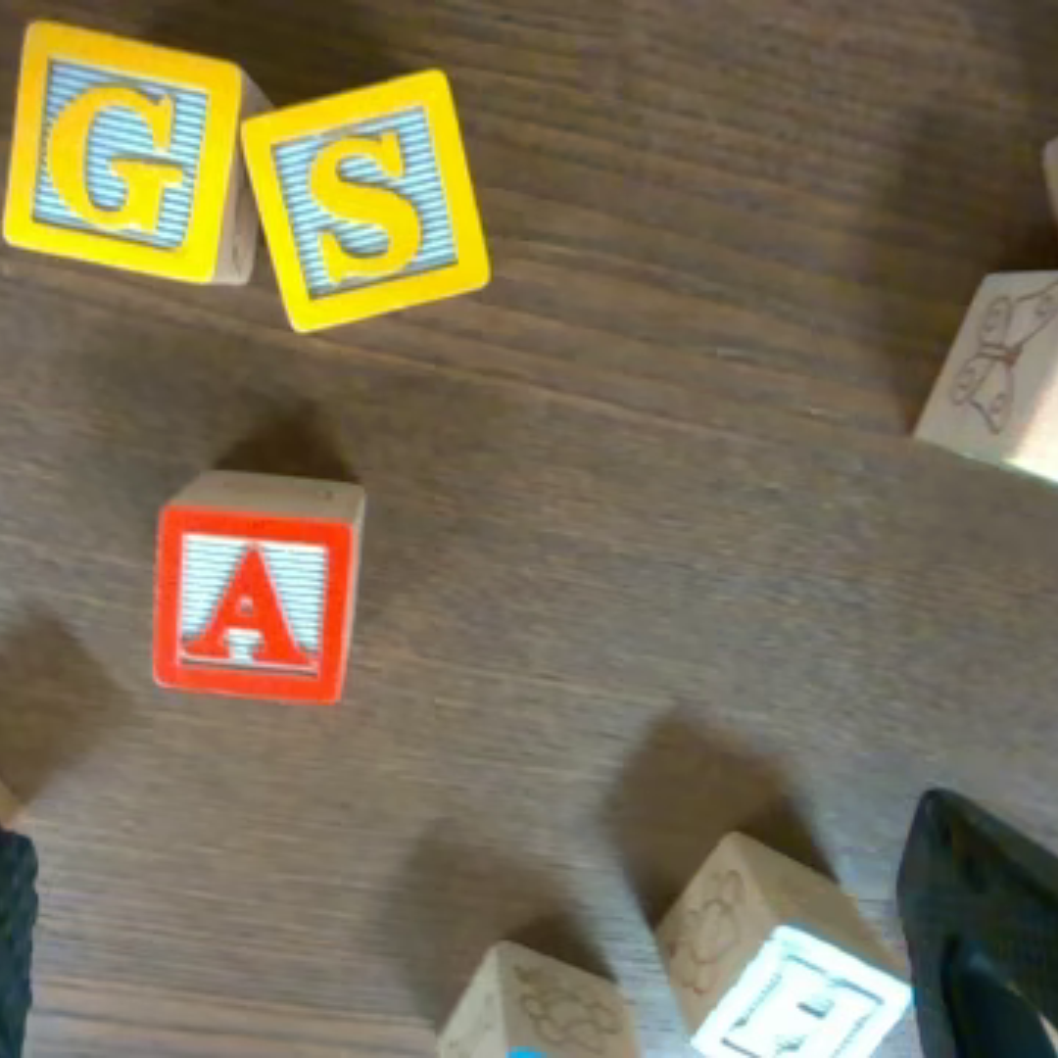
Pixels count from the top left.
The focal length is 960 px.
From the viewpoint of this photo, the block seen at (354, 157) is 13.4 centimeters away.
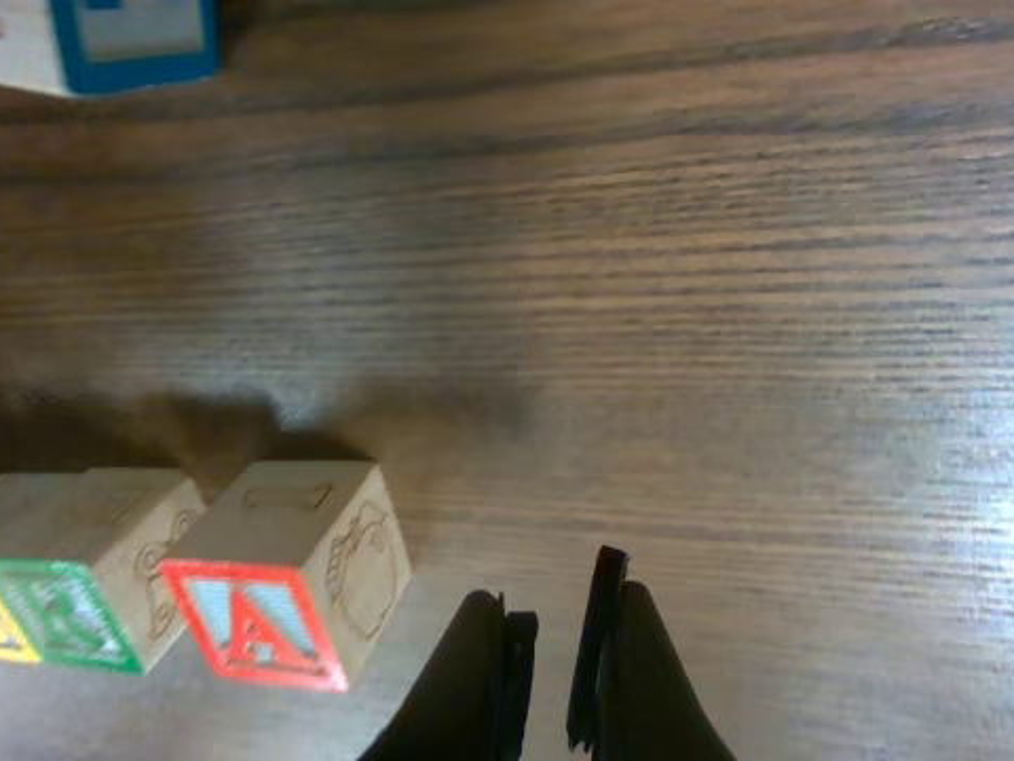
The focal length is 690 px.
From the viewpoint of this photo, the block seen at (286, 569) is 11.1 centimeters away.
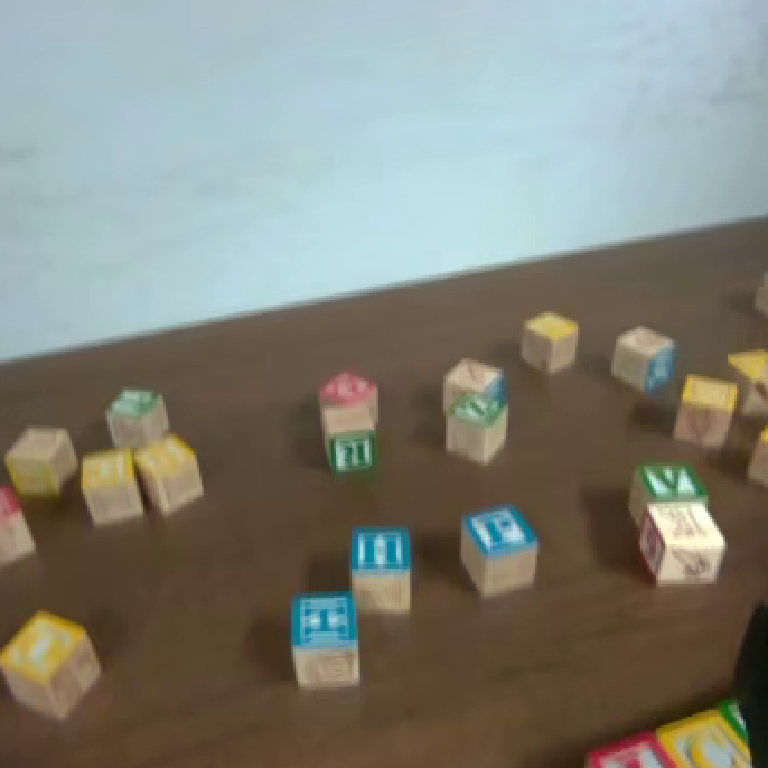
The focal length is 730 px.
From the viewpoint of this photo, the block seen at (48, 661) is 33.4 centimeters away.
